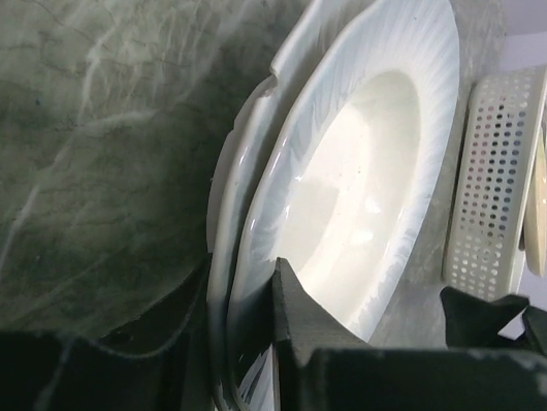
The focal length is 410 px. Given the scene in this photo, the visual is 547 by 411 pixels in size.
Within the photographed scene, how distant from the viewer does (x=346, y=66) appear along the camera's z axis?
0.116 m

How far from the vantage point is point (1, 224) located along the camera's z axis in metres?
0.109

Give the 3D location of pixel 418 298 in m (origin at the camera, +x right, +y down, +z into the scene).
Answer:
(0.176, 0.113, 0.489)

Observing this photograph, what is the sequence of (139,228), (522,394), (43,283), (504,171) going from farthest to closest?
(504,171)
(139,228)
(43,283)
(522,394)

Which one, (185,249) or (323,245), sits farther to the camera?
(323,245)

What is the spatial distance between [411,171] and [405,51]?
83mm

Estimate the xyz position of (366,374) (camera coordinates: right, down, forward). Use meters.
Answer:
(0.007, 0.013, 0.032)

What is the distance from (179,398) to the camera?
0.060m

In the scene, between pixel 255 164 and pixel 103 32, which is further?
pixel 103 32

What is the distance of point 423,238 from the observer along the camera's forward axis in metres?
0.468

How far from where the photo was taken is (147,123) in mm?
143

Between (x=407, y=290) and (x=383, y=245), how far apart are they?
0.789ft

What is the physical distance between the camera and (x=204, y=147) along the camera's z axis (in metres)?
0.167

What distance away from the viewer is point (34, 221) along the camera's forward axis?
0.381 ft

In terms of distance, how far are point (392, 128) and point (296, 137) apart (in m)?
0.116

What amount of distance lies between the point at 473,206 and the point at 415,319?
16.9 centimetres

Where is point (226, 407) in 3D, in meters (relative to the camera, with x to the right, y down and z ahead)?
(-0.014, 0.059, 0.116)

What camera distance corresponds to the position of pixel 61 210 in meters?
0.122

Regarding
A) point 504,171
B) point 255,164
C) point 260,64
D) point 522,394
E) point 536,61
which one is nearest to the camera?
point 522,394

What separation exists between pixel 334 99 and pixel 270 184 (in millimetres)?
37

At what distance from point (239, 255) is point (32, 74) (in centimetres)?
7.7

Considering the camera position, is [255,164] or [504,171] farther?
[504,171]

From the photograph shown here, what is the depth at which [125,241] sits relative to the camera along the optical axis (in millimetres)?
142
